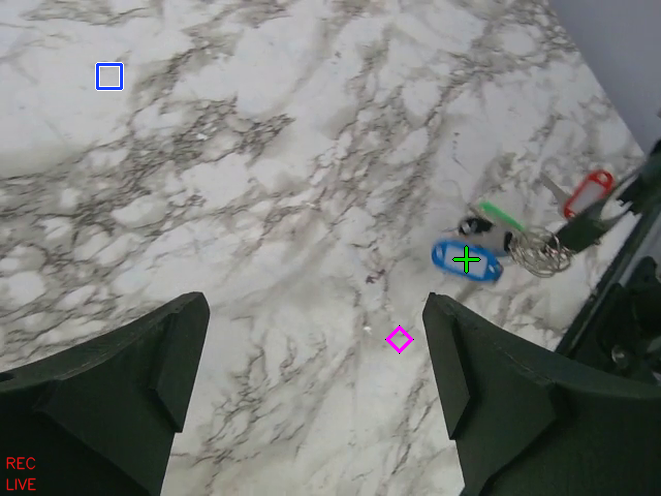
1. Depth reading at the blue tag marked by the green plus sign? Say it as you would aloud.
forty-two centimetres
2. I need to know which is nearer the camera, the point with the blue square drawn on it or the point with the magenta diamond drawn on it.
the point with the blue square drawn on it
